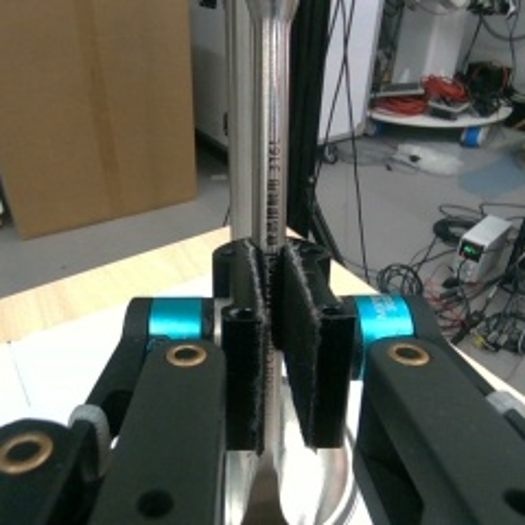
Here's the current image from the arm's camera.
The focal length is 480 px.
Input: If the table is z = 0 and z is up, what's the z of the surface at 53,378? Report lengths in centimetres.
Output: 0.0cm
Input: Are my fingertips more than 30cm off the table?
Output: no
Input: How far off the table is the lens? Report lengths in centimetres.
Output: 27.4cm
